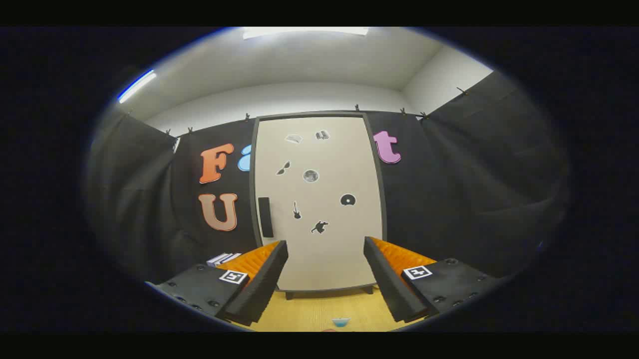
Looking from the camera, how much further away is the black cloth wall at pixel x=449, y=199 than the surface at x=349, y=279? 39.6 cm.
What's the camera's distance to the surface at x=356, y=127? 55.0 cm.
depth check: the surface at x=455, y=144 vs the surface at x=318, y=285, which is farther The surface at x=455, y=144.
